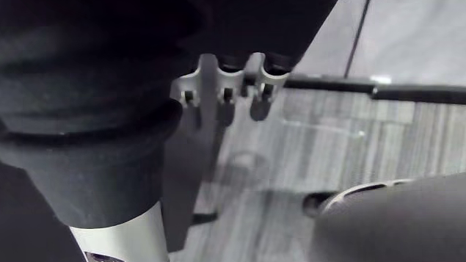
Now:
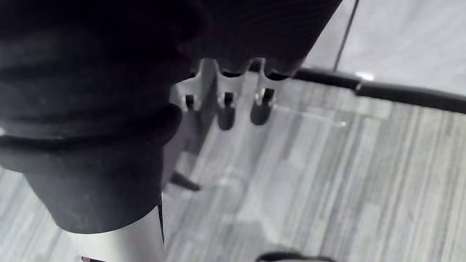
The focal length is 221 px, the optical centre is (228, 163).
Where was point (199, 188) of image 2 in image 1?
[216, 216]
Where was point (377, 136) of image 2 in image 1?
[401, 144]
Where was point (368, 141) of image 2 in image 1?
[392, 150]
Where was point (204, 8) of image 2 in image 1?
on the gripper
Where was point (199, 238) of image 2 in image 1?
out of view
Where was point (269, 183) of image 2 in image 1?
[289, 206]
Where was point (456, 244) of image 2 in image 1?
out of view
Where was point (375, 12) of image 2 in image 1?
[386, 15]
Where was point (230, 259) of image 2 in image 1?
out of view
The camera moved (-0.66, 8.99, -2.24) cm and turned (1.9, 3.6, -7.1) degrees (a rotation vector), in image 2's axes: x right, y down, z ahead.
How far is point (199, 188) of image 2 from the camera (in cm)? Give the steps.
Same point in image 1: (216, 216)
Lens distortion: small
Without the rotation = (216, 216) rotated by (-1.9, -3.6, 7.1) degrees = (195, 221)
Shift in y = 221 - 188 = 33 px
Pixels from centre = 221 - 163 = 58 px
Depth = (focal length * move down - pixels from centre * move ahead) / shift = (221 * 8.99 - 58 * (-2.24)) / 33 = (1986.79 - (-129.92)) / 33 = 2116.71 / 33 = 64.1 cm
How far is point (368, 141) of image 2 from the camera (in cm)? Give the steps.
Same point in image 1: (392, 150)
Lens distortion: small
Without the rotation = (392, 150) rotated by (-1.9, -3.6, 7.1) degrees = (371, 176)
Shift in y = 176 - 141 = 35 px
Pixels from centre = 176 - 163 = 13 px
Depth = (focal length * move down - pixels from centre * move ahead) / shift = (221 * 8.99 - 13 * (-2.24)) / 35 = (1986.79 - (-29.12)) / 35 = 2015.91 / 35 = 57.6 cm
